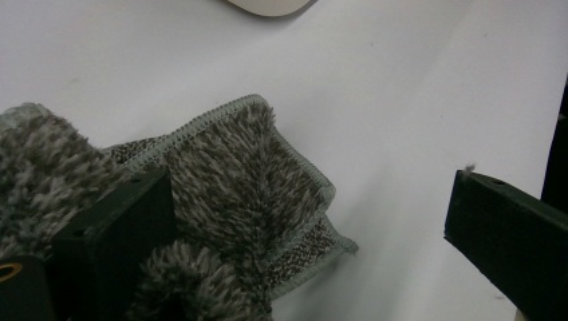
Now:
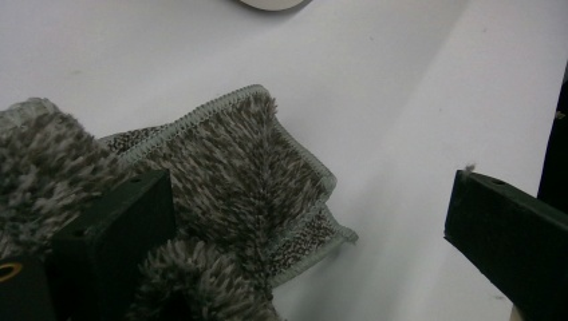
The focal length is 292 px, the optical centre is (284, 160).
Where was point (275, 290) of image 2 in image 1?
[274, 303]
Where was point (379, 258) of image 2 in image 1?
[380, 269]
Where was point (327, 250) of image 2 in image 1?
[327, 261]
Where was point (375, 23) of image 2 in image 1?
[375, 28]
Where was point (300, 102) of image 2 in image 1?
[300, 109]
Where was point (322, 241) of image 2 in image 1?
[322, 252]
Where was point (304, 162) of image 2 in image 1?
[303, 171]
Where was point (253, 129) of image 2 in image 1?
[250, 139]
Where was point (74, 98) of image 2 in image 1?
[72, 107]
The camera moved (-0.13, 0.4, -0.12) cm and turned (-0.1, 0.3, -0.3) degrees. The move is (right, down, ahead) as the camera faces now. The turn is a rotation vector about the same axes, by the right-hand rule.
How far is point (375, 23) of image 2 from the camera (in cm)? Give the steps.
Match in image 1: (375, 28)
Lens distortion: small
Without the rotation = (375, 28) rotated by (0.1, -0.3, 0.3) degrees = (374, 28)
Parallax in y = 28 - 23 = 5 px, too small to triangulate
Depth by eye: about 20.4 cm
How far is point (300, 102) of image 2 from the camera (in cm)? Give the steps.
Match in image 1: (300, 109)
Lens distortion: small
Without the rotation = (300, 109) rotated by (0.1, -0.3, 0.3) degrees = (299, 109)
Parallax in y = 109 - 102 = 7 px, too small to triangulate
Depth by eye: about 17.0 cm
